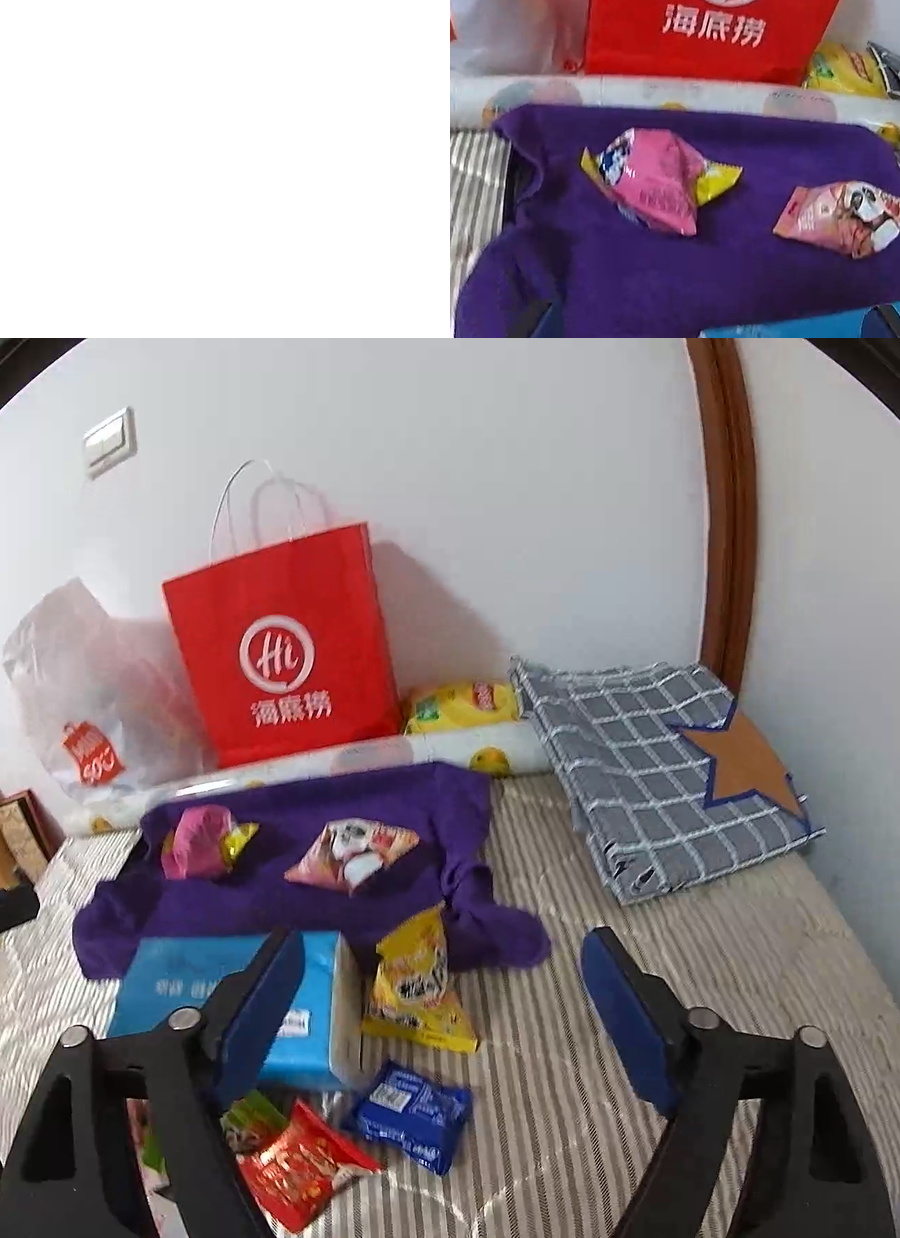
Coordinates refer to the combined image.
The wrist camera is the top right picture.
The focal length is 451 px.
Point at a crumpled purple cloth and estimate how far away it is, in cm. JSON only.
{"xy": [705, 270], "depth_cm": 30.2}
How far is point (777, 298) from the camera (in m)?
0.299
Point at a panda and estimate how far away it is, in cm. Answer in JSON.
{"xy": [844, 219], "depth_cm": 32.0}
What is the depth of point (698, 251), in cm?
31.2
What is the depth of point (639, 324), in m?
0.258
